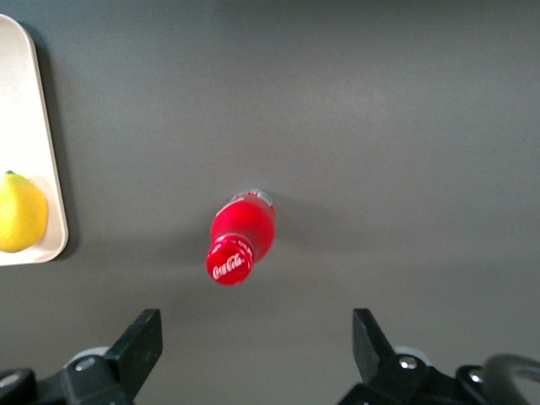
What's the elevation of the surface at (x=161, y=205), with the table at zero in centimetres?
It's 0.0 centimeters up.
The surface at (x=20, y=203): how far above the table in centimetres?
It's 3.4 centimeters up.
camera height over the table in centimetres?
It's 35.2 centimeters up.
